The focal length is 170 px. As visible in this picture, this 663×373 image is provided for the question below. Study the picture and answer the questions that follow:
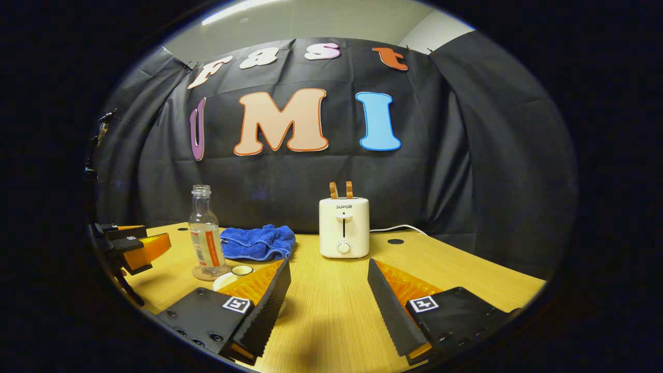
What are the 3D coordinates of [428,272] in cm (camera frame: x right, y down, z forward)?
(20.4, 19.5, 26.9)

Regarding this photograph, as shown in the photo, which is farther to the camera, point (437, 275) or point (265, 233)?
point (265, 233)

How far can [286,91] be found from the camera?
1.985 ft

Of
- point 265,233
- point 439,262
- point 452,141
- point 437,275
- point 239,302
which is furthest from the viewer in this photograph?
point 452,141

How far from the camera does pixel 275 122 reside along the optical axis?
605 millimetres

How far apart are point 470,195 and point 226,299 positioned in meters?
0.797

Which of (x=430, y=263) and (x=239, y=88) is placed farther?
(x=239, y=88)

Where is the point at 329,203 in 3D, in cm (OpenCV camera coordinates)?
(-0.5, 3.6, 41.0)

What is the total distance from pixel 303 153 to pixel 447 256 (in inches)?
24.47

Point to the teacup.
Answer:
(234, 274)

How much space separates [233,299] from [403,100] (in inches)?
33.70

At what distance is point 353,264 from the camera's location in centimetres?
36.9

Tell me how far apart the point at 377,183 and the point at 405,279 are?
1.801ft

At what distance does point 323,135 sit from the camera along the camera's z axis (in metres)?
0.624

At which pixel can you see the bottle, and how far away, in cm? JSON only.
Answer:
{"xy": [206, 238], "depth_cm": 22.6}

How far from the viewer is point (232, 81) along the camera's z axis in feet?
1.885

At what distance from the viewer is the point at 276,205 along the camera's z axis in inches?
25.42

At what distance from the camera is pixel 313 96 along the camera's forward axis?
610 mm

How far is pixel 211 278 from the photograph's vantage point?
0.707ft
